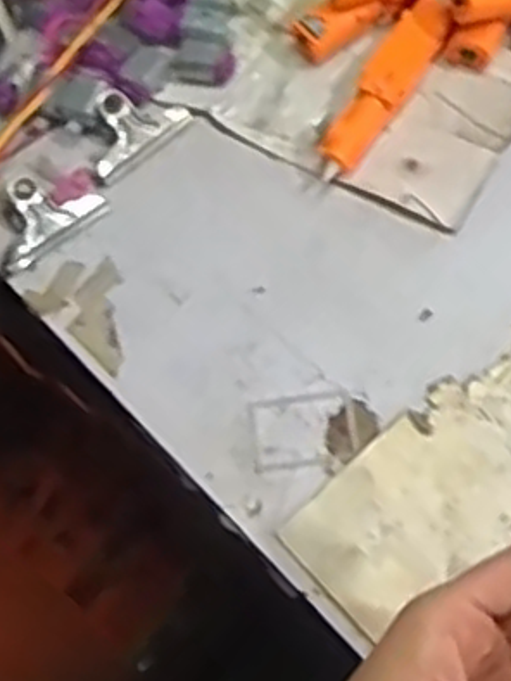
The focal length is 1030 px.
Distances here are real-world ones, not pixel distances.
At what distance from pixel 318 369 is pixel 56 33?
0.712 ft

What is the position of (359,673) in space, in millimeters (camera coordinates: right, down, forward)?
(32, 102, 319)

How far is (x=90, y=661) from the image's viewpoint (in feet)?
2.903

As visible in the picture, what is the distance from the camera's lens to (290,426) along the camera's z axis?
449mm

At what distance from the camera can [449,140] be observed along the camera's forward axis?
50.0 cm

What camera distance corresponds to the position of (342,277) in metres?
0.474

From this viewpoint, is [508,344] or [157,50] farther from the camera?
[157,50]

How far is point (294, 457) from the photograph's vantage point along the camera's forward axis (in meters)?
0.443

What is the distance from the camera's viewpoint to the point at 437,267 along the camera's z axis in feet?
1.550

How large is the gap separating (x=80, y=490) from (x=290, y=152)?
1.775ft

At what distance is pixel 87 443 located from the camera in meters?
0.978

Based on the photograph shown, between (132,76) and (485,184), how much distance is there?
18.1cm

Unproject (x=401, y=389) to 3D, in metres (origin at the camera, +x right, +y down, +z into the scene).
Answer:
(0.064, 0.021, 0.448)

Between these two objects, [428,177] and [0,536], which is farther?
[0,536]

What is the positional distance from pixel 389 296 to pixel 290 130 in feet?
0.332

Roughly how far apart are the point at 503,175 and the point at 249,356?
0.152 meters

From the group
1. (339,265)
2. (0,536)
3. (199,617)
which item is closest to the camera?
(339,265)

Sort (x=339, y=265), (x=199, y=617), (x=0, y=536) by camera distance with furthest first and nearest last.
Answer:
(x=0, y=536), (x=199, y=617), (x=339, y=265)

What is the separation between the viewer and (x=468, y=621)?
12.29 inches

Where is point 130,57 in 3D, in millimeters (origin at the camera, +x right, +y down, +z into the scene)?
(-61, -140, 519)

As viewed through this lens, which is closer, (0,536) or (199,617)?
(199,617)

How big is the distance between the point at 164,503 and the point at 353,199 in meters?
0.519

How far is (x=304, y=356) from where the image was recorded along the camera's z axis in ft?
1.514
